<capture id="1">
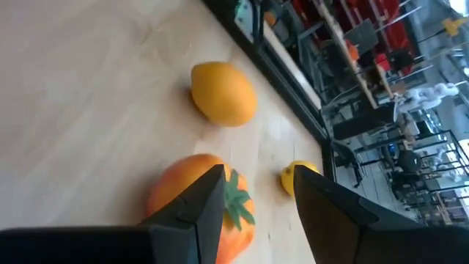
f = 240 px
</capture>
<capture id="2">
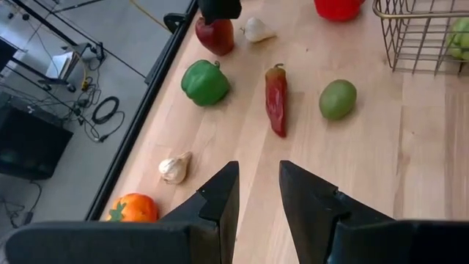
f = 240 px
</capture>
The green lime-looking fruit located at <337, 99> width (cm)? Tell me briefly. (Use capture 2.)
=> 6.1 cm wide.
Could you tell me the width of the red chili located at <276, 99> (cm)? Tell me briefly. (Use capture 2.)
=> Probably around 3.3 cm.
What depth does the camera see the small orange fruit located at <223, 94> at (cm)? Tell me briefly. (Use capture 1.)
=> About 22.9 cm.
